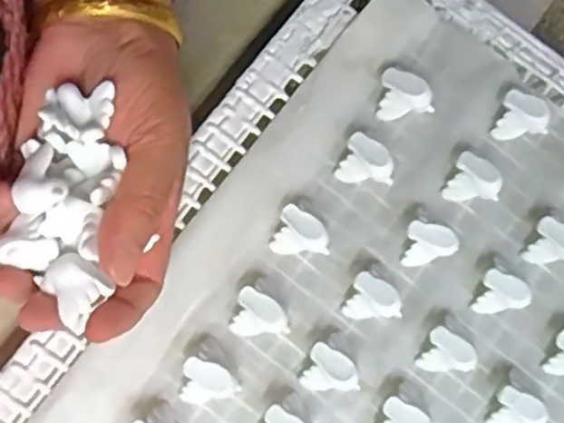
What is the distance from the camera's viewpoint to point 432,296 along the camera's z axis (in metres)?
0.37

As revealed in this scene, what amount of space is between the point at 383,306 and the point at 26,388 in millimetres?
173

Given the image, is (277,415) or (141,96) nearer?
(141,96)

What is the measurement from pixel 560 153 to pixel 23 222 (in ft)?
0.93

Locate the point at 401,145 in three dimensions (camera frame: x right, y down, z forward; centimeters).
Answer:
(6.3, -3.5, 38.1)

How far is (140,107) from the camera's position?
28.8cm

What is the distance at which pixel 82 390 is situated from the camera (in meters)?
0.32

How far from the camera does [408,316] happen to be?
1.187ft

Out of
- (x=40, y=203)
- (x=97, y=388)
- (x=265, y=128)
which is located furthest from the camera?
(x=265, y=128)

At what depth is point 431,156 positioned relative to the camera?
0.38 meters

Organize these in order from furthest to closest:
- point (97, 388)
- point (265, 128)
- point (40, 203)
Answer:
1. point (265, 128)
2. point (97, 388)
3. point (40, 203)

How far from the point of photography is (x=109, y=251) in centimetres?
27.2

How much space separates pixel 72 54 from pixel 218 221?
0.348 ft

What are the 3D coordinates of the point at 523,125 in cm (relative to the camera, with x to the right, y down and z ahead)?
(12.7, -4.5, 38.2)

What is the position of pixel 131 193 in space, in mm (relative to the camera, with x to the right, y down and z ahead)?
(-60, -7, 278)

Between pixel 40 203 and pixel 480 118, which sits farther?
pixel 480 118

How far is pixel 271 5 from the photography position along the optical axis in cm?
45.3

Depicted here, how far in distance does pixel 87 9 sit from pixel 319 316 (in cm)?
18.2

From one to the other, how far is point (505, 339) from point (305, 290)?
108 millimetres

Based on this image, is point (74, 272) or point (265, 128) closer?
point (74, 272)

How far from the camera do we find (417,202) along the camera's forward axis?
0.37m

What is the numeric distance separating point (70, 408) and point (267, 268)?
0.12 metres

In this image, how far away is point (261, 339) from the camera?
34.9 cm
